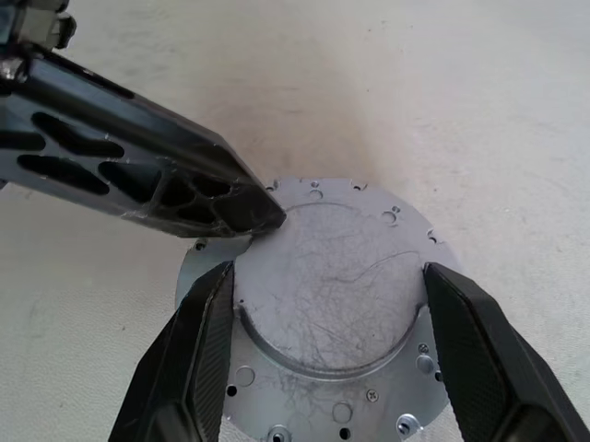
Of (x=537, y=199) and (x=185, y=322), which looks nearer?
(x=185, y=322)

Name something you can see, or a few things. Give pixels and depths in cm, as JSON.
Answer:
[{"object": "silvery disc", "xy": [322, 276], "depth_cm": 10.0}]

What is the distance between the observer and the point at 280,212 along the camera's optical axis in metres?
0.104

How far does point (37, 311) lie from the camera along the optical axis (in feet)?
0.415

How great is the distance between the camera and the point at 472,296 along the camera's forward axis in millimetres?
80

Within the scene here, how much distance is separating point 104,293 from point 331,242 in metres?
0.085

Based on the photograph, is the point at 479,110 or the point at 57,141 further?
the point at 479,110

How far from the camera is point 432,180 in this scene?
0.168 metres

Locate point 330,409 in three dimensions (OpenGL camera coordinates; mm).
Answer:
(9, -45, -86)

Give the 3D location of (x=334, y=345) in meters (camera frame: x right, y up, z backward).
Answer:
(0.011, -0.032, -0.090)

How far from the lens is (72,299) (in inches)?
5.07

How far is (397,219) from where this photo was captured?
0.115m

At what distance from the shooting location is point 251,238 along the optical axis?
0.107 metres

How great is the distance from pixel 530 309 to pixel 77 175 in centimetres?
15.3

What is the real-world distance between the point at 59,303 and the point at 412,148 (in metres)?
0.165

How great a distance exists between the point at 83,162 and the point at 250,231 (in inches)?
1.82

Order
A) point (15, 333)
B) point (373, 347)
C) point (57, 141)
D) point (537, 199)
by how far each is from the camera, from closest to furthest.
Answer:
1. point (57, 141)
2. point (373, 347)
3. point (15, 333)
4. point (537, 199)

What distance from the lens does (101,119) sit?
6.7 centimetres
